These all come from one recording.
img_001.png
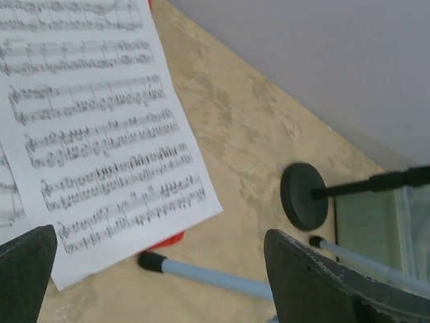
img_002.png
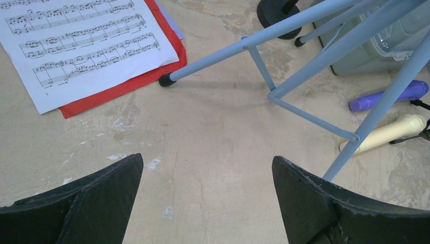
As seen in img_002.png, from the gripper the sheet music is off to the left.
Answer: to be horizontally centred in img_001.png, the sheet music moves right.
